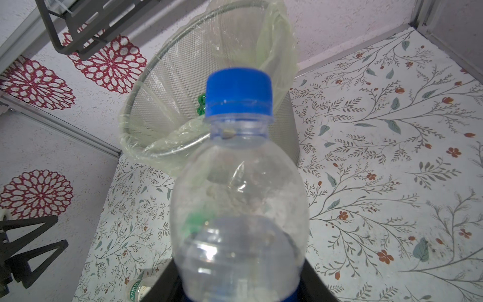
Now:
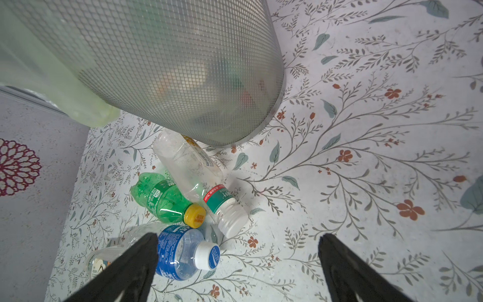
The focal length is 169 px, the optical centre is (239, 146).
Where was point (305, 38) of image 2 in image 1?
[312, 125]
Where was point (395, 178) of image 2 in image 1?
[375, 234]
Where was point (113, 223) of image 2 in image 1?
[145, 254]
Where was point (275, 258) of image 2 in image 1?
hidden
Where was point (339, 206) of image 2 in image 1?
[341, 251]
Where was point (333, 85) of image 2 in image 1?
[333, 163]
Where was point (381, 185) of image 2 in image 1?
[367, 238]
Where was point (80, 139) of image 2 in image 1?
[106, 171]
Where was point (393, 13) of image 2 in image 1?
[369, 122]
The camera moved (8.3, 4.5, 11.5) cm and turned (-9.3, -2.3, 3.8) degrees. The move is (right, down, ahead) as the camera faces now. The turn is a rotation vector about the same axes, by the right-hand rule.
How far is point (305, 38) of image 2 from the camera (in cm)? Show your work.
In image 1: (312, 125)
Lens distortion: small, but non-square pixels can throw off triangulation
Depth by eye ≈ 29.4 cm
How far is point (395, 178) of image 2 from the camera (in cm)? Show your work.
In image 1: (375, 234)
Lens distortion: small, but non-square pixels can throw off triangulation
Depth by eye ≈ 18.4 cm
